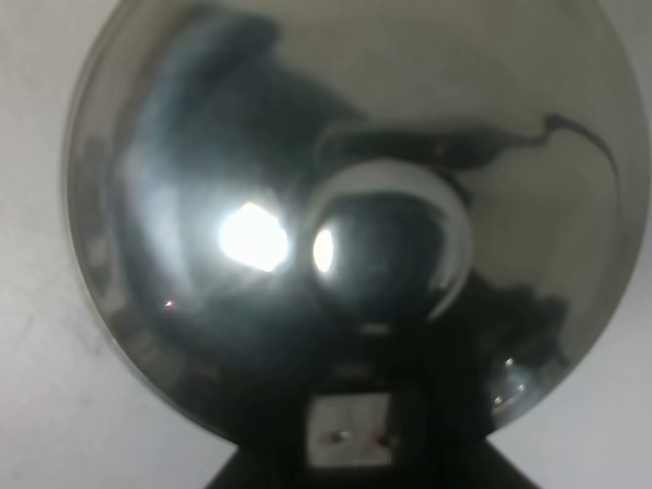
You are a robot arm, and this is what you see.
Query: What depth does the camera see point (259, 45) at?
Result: 6.6 inches
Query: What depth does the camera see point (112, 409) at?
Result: 7.2 inches
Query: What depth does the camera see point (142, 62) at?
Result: 6.5 inches
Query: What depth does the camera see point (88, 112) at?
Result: 6.5 inches
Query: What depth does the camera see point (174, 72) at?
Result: 6.5 inches
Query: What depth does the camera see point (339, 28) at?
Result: 6.7 inches
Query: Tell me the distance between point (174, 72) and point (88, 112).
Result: 1.0 inches
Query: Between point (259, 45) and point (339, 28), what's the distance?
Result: 0.9 inches
